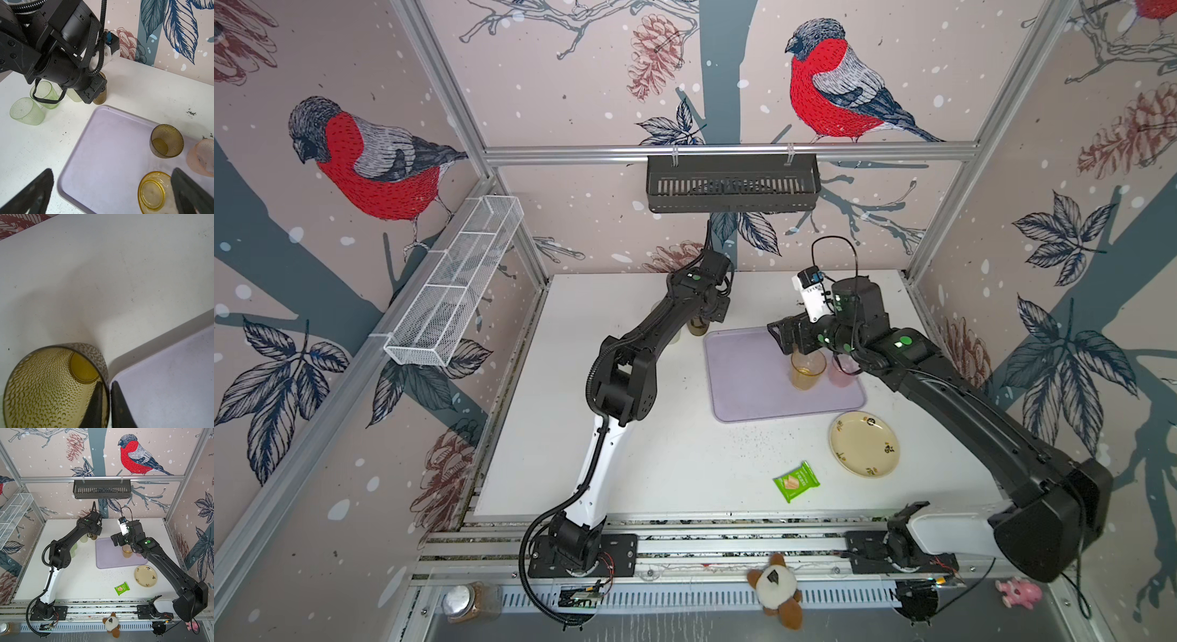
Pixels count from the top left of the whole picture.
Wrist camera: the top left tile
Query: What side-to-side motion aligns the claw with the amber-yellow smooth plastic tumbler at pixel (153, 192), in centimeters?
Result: 10.3 cm to the right
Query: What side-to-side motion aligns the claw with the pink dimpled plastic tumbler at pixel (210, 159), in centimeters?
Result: 25.3 cm to the right
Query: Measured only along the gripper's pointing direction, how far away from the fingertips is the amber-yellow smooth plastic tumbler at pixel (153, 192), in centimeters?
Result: 11.3 cm
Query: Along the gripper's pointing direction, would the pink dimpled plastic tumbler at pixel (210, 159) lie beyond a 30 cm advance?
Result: No
